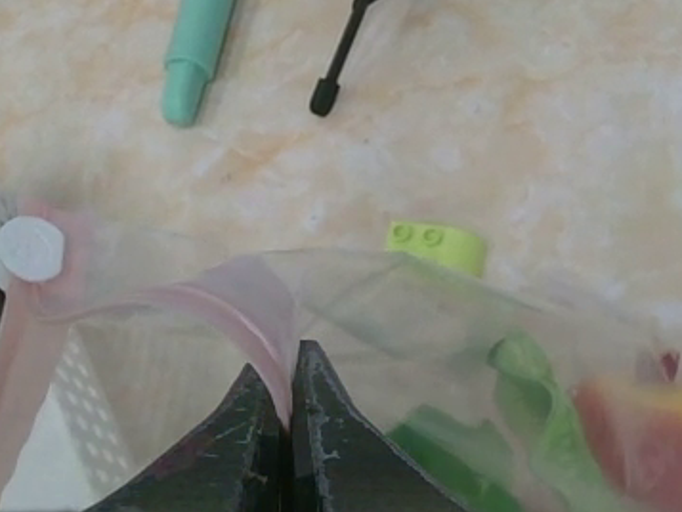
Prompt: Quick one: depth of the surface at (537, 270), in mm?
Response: 419

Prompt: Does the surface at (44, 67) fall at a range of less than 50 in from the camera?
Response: Yep

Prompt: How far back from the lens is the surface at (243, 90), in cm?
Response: 52.1

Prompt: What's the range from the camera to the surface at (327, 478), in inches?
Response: 3.4

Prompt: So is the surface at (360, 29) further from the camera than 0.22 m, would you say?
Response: Yep

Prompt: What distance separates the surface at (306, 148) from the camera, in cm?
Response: 48.9

